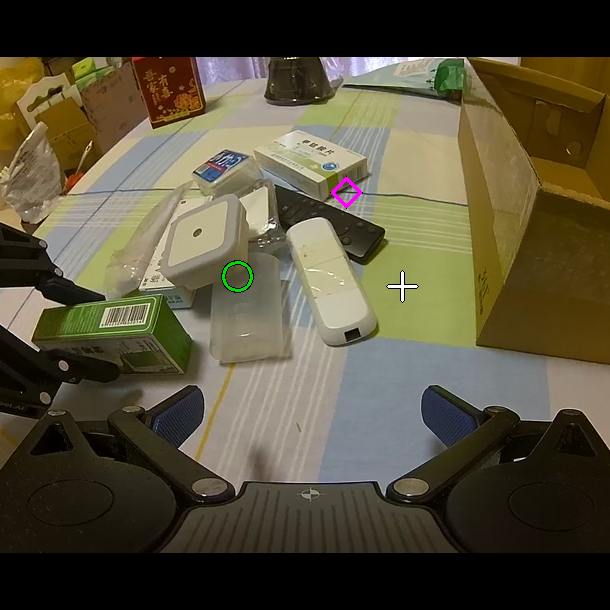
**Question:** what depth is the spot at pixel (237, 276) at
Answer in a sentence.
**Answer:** The camera sees the spot at pixel (237, 276) at a depth of 24 cm.

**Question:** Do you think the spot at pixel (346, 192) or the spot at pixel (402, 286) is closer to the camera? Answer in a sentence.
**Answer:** Of the spot at pixel (346, 192) and the spot at pixel (402, 286), the one in front from the camera's view is the spot at pixel (402, 286).

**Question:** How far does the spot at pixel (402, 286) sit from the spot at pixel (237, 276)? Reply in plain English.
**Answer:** Straight-line distance, the spot at pixel (237, 276) to the spot at pixel (402, 286): 12 cm.

